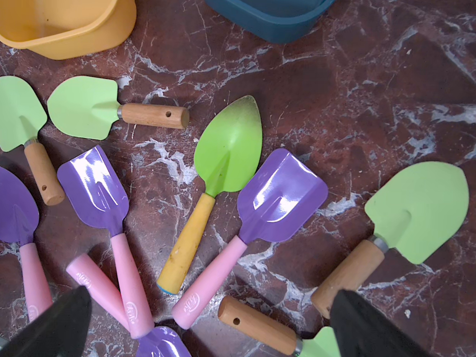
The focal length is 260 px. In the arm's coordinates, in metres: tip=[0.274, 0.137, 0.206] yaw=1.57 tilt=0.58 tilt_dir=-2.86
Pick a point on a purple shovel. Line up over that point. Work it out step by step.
Purple shovel: pixel (280, 198)
Where the gripper would land: (242, 220)
Offset right in the image ≈ 0.041 m
Offset up in the image ≈ 0.023 m
Image right, in the arm's axes = (cos(yaw), sin(yaw)) = (cos(1.57), sin(1.57)) = (0.001, 1.000)
Image up, in the arm's axes = (-sin(yaw), cos(yaw)) = (-1.000, 0.001)
Move = offset right × image right + offset up × image up = 0.041 × (0.001, 1.000) + 0.023 × (-1.000, 0.001) = (-0.023, 0.041) m
New position = tip + move = (0.274, 0.137) + (-0.023, 0.041) = (0.251, 0.178) m
Distance to move = √((-0.023)² + 0.041²) = 0.047 m
Lined up before the move (within 0.02 m)? 0.047 ≥ 0.02, so no
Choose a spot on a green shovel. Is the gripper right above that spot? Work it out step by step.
Green shovel: pixel (229, 146)
Where the gripper would land: (242, 220)
Offset right in the image ≈ -0.014 m
Offset up in the image ≈ 0.077 m
Image right, in the arm's axes = (cos(yaw), sin(yaw)) = (cos(1.57), sin(1.57)) = (0.001, 1.000)
Image up, in the arm's axes = (-sin(yaw), cos(yaw)) = (-1.000, 0.001)
Move = offset right × image right + offset up × image up = -0.014 × (0.001, 1.000) + 0.077 × (-1.000, 0.001) = (-0.077, -0.014) m
New position = tip + move = (0.274, 0.137) + (-0.077, -0.014) = (0.197, 0.123) m
Distance to move = √((-0.077)² + (-0.014)²) = 0.078 m
Lined up (within 0.02 m)? 0.078 ≥ 0.02, so no
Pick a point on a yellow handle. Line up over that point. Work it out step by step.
Yellow handle: pixel (172, 275)
Where the gripper would land: (242, 220)
Offset right in the image ≈ -0.069 m
Offset up in the image ≈ -0.049 m
Image right, in the arm's axes = (cos(yaw), sin(yaw)) = (cos(1.57), sin(1.57)) = (0.001, 1.000)
Image up, in the arm's axes = (-sin(yaw), cos(yaw)) = (-1.000, 0.001)
Move = offset right × image right + offset up × image up = -0.069 × (0.001, 1.000) + (-0.049) × (-1.000, 0.001) = (0.049, -0.069) m
New position = tip + move = (0.274, 0.137) + (0.049, -0.069) = (0.323, 0.068) m
Distance to move = √(0.049² + (-0.069)²) = 0.085 m
Lined up before the move (within 0.02 m)? 0.085 ≥ 0.02, so no
